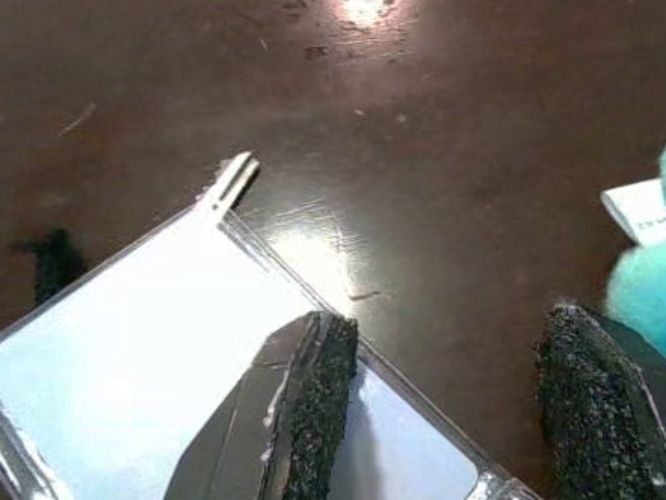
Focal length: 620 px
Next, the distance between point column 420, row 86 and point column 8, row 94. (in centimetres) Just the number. 11.0
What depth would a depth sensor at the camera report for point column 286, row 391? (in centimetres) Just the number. 8.0
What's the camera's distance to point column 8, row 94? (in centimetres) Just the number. 16.8
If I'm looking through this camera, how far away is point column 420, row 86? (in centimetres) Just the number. 15.8
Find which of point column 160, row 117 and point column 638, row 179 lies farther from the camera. point column 160, row 117
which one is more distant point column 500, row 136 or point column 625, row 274 point column 500, row 136
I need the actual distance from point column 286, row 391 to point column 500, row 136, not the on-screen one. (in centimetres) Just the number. 9.4
